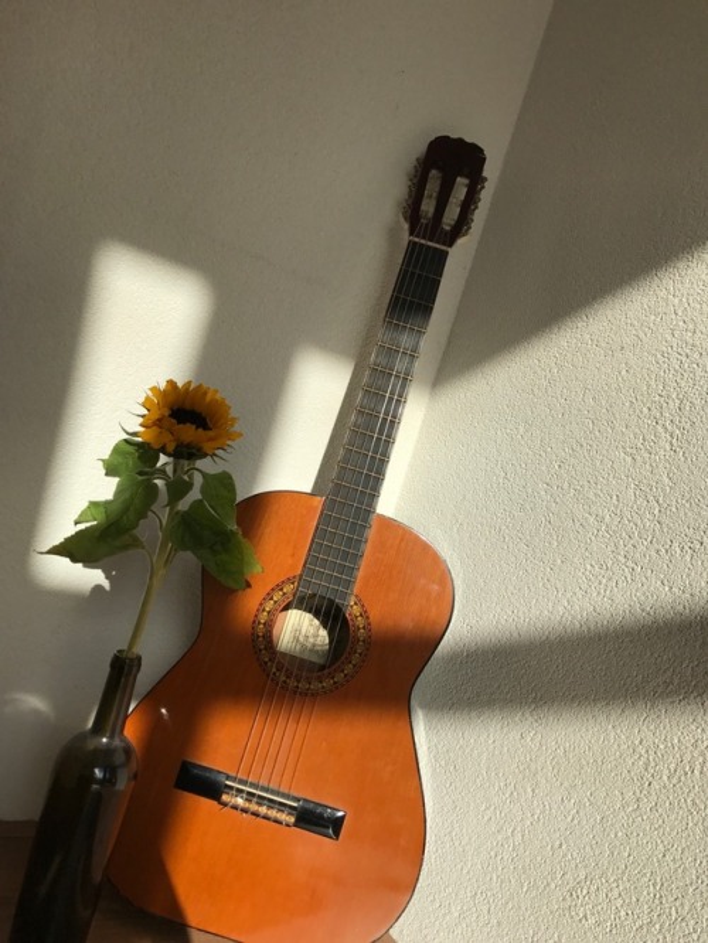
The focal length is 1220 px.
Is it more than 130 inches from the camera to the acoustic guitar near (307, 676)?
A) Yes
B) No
B
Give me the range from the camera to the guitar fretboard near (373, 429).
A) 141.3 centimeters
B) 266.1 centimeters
A
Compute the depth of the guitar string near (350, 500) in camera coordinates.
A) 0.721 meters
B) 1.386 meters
B
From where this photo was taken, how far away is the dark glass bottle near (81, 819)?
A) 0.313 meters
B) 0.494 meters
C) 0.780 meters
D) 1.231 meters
D
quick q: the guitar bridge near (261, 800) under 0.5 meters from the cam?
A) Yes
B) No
B
